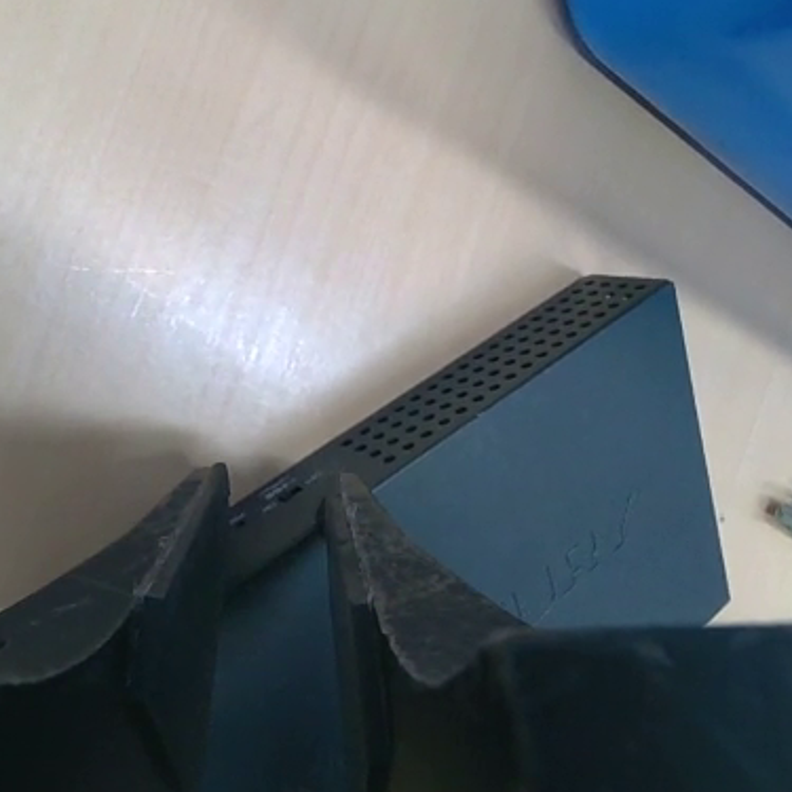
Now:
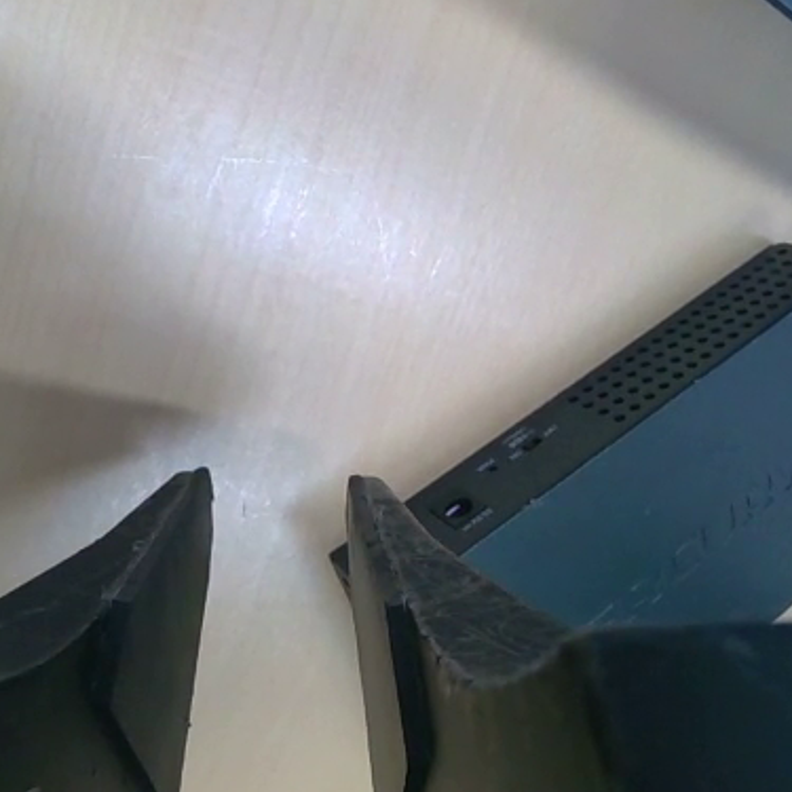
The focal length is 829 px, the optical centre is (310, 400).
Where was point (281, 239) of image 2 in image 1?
[288, 353]
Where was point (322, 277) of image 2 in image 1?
[324, 390]
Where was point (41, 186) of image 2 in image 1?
[70, 296]
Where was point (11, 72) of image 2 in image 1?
[52, 191]
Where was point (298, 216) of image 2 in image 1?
[304, 332]
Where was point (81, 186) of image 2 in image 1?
[108, 298]
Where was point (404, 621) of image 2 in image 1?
on the gripper
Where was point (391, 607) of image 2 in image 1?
on the gripper
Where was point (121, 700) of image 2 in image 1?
on the gripper
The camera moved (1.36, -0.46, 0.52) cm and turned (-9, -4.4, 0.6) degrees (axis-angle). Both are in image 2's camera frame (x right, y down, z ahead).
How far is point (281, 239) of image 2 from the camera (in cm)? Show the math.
Same point in image 1: (288, 353)
Lens distortion: small
With the camera's turn undone = (288, 353) rotated by (9, 4.4, -0.6) degrees = (351, 220)
Disparity in x = 351 - 281 = 70 px
Pixels from centre = 351 - 310 = 41 px
Depth = (focal length * move right - pixels from centre * move ahead) / disparity = (829 * 1.36 - 41 * 0.52) / 70 = (1127.44 - 21.32) / 70 = 1106.12 / 70 = 15.8 cm
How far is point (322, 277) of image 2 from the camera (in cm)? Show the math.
Same point in image 1: (324, 390)
Lens distortion: small
With the camera's turn undone = (324, 390) rotated by (9, 4.4, -0.6) degrees = (388, 258)
Disparity in x = 388 - 322 = 66 px
Pixels from centre = 388 - 310 = 78 px
Depth = (focal length * move right - pixels from centre * move ahead) / disparity = (829 * 1.36 - 78 * 0.52) / 66 = (1127.44 - 40.56) / 66 = 1086.88 / 66 = 16.5 cm
